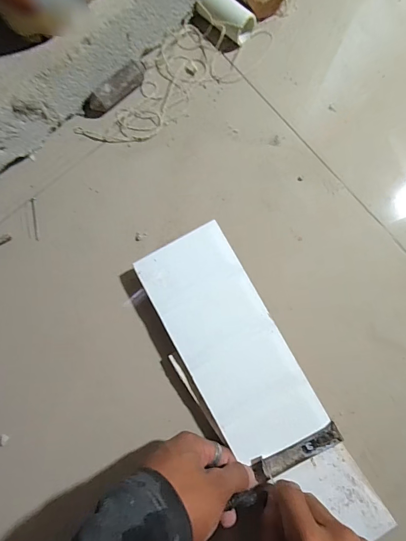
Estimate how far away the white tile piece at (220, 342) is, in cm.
33.9
